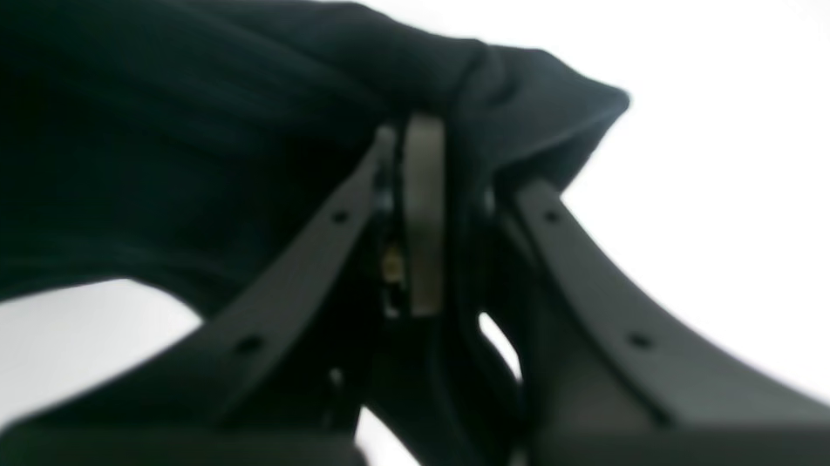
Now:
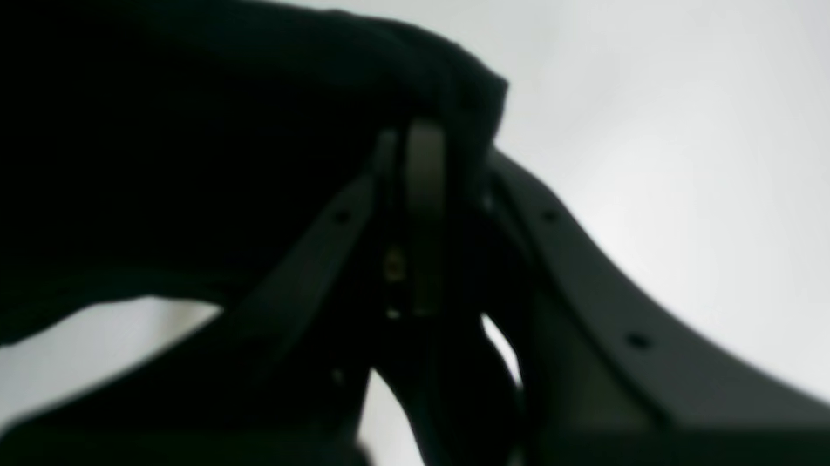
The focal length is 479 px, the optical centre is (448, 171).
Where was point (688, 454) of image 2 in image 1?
on the gripper
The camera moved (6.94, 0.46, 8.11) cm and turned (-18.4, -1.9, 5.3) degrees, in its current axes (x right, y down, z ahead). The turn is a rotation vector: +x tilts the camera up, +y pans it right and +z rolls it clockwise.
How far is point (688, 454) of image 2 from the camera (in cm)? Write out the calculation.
Match in image 1: it moves with the camera, so can't triangulate
Estimated depth ≈ 3.7 cm
